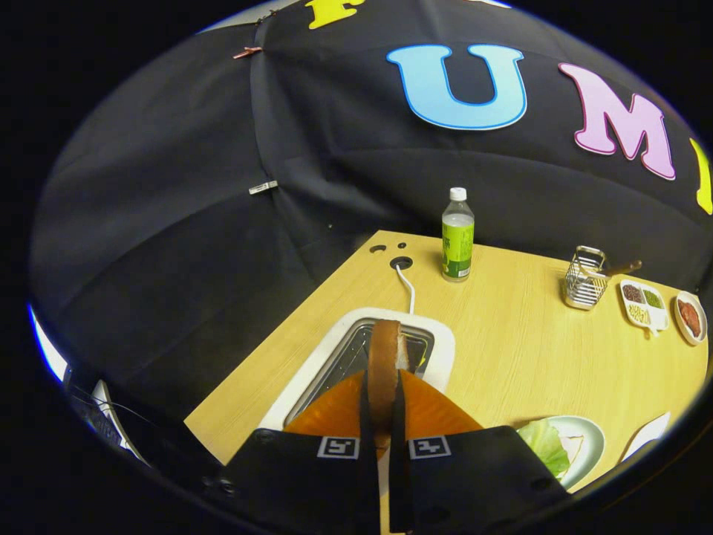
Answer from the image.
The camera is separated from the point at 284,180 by seventy-eight centimetres.
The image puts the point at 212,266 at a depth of sixty-nine centimetres.
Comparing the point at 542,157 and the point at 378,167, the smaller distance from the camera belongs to the point at 542,157.
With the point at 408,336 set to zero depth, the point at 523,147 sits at twenty centimetres.
